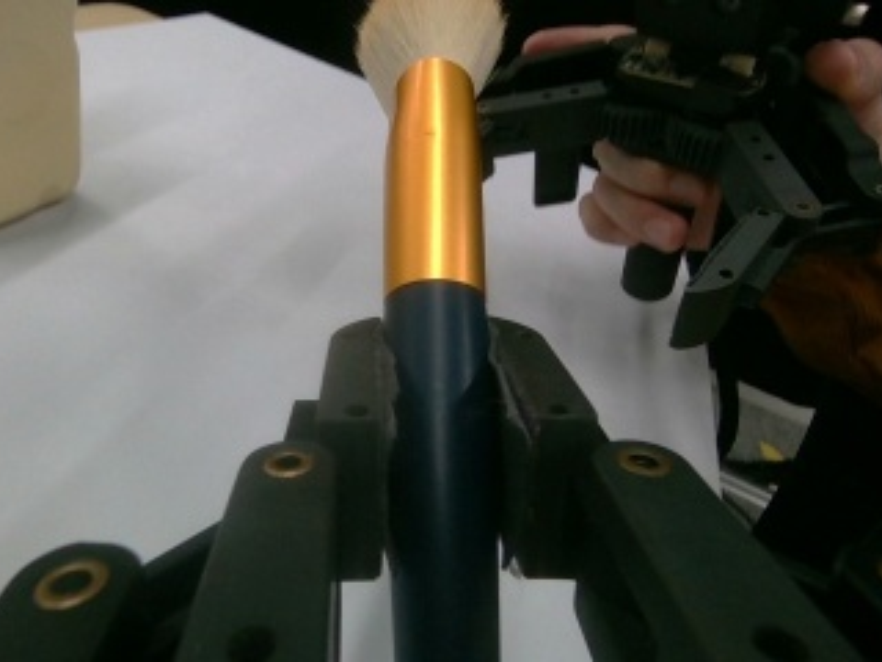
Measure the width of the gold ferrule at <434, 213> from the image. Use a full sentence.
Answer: Side to side, the width of the gold ferrule at <434, 213> is about 1.5 cm.
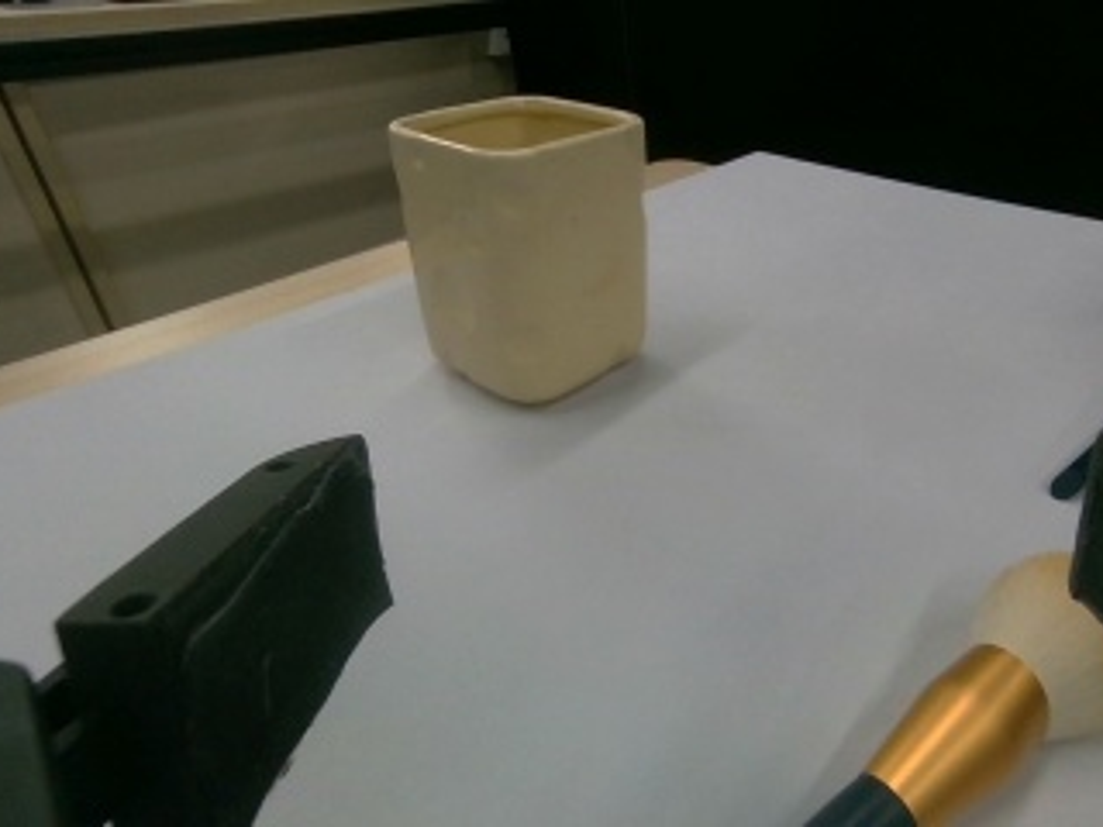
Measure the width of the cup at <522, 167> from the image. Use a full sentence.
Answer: Side to side, the width of the cup at <522, 167> is about 9.5 cm.
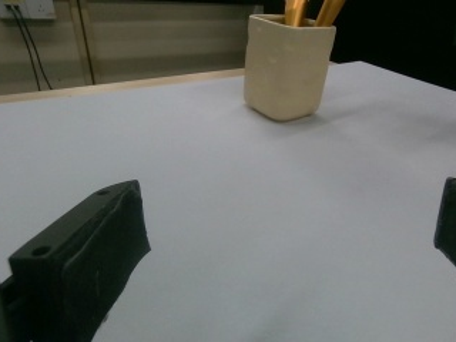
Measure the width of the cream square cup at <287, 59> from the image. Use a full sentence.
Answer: Side to side, the width of the cream square cup at <287, 59> is about 9.7 cm.
